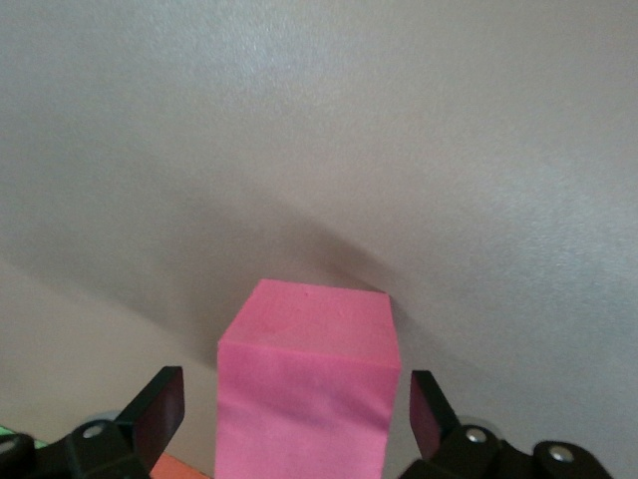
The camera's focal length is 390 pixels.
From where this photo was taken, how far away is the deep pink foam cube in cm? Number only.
12.3
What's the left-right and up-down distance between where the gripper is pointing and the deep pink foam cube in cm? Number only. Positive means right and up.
(0.6, 2.8)
